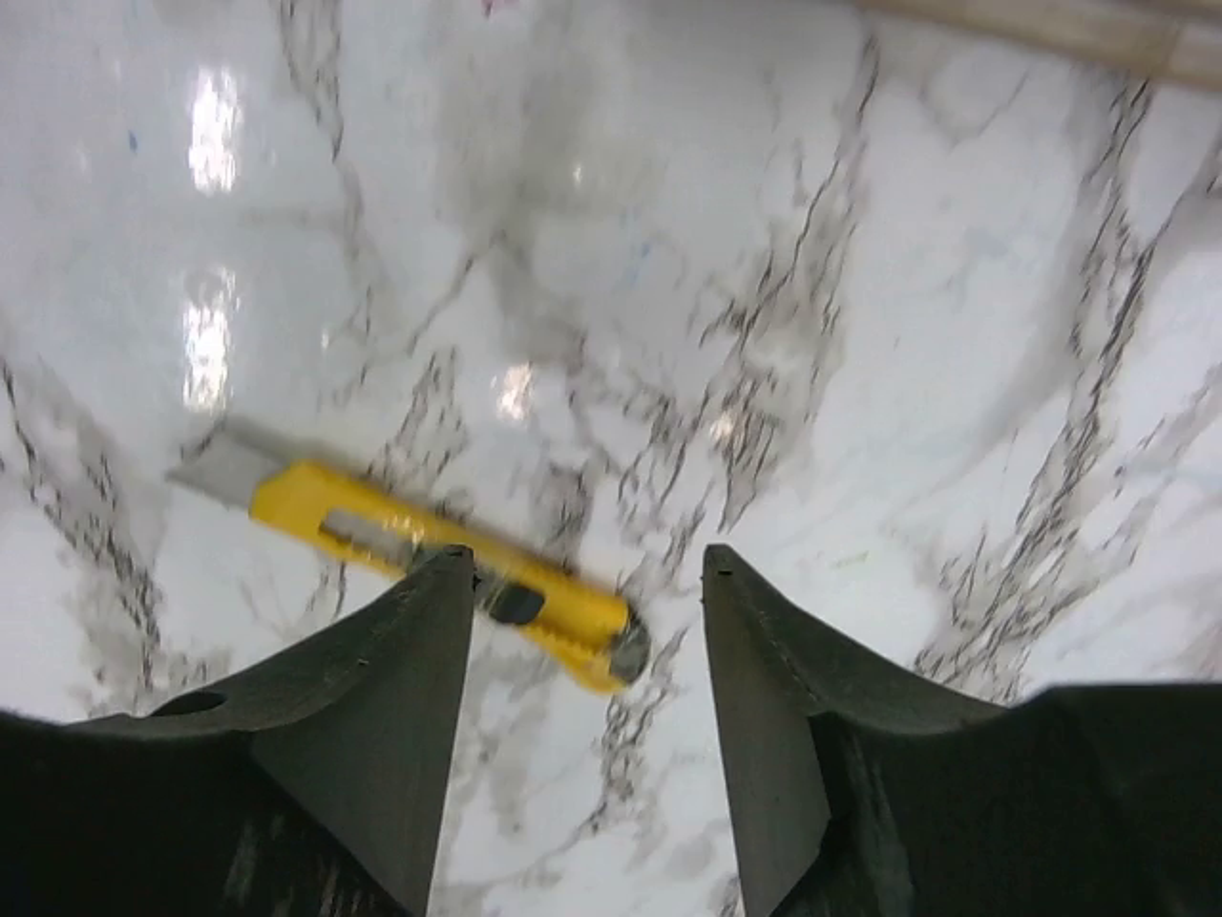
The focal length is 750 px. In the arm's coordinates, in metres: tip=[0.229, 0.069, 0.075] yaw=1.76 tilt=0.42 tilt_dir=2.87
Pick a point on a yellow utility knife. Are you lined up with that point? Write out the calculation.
Yellow utility knife: pixel (316, 505)
Going straight down, the gripper lands at: (545, 421)
Error right in the picture ≈ -0.062 m
Error up in the picture ≈ -0.014 m
Picture right, in the arm's axes = (cos(yaw), sin(yaw)) = (cos(1.76), sin(1.76)) = (-0.188, 0.982)
Picture up, in the arm's axes = (-sin(yaw), cos(yaw)) = (-0.982, -0.188)
Move = error right × picture right + error up × picture up = -0.062 × (-0.188, 0.982) + (-0.014) × (-0.982, -0.188) = (0.025, -0.058) m
Target = tip + move = (0.229, 0.069) + (0.025, -0.058) = (0.254, 0.011) m
Length of the move = √(0.025² + (-0.058)²) = 0.063 m
Lined up (within 0.02 m)? 0.063 ≥ 0.02, so no
